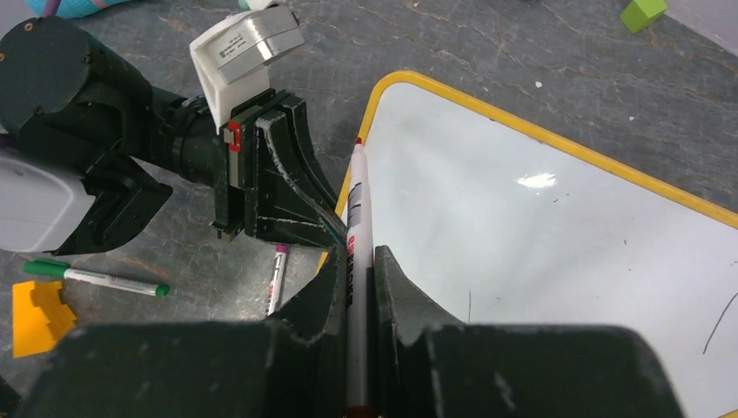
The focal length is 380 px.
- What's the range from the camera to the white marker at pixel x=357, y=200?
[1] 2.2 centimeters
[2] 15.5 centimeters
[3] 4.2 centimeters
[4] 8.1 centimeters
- [2] 15.5 centimeters
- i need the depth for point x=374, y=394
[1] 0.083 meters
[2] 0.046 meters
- [1] 0.083 meters
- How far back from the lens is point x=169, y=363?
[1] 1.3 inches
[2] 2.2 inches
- [1] 1.3 inches
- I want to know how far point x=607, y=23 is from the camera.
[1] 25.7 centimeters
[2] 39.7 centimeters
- [2] 39.7 centimeters
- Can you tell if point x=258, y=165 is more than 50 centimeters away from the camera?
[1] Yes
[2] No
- [2] No
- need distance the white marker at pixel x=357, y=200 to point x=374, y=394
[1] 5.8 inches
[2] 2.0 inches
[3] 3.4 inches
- [3] 3.4 inches
